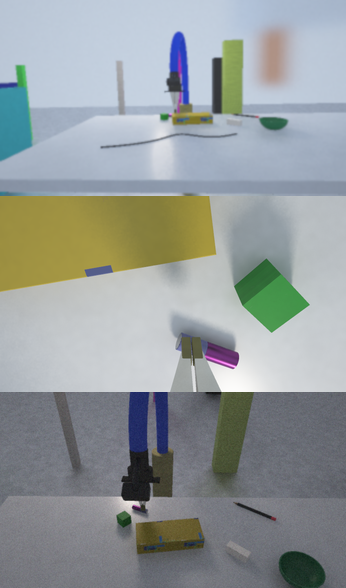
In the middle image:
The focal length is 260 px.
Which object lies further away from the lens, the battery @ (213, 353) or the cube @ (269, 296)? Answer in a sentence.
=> From the camera's viewpoint, the farther of the battery @ (213, 353) and the cube @ (269, 296) is the battery.
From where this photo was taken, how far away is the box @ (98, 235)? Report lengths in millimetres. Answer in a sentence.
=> Measured from the camera, the box @ (98, 235) is 139 mm away.
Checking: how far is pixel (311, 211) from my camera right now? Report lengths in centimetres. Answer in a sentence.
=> From the viewpoint of this photo, pixel (311, 211) is 16.6 cm away.
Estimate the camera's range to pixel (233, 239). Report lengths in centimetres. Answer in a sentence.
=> The camera sees pixel (233, 239) at a depth of 17.6 cm.
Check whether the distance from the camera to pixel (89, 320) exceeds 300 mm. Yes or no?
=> No
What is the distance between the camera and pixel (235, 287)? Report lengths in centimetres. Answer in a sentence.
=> The range from the camera to pixel (235, 287) is 18.7 cm.
